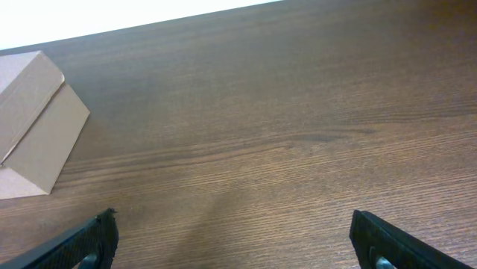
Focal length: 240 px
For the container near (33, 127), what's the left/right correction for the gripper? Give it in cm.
left by 21.6 cm
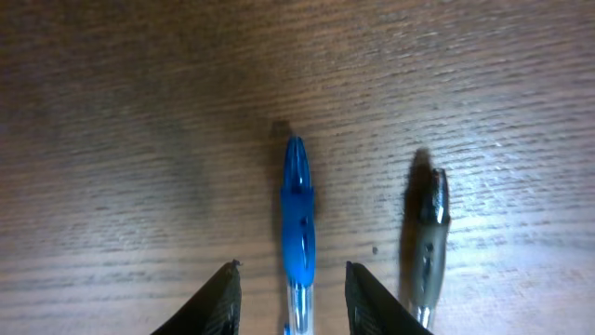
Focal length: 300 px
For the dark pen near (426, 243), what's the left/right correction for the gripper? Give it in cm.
right by 4.6 cm
